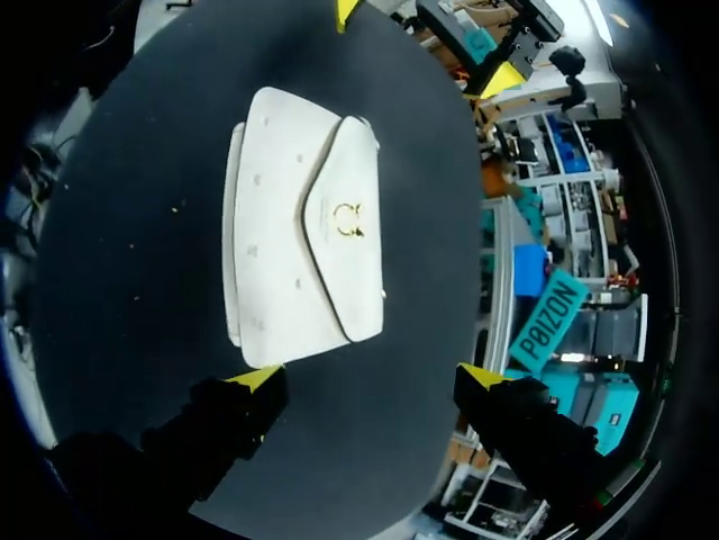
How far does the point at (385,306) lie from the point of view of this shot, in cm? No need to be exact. 29cm
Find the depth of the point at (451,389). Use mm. 419mm
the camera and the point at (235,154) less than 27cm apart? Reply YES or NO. YES
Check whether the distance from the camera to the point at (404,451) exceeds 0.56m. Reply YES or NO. NO
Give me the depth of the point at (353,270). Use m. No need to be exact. 0.19m
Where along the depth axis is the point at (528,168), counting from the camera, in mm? 2287mm
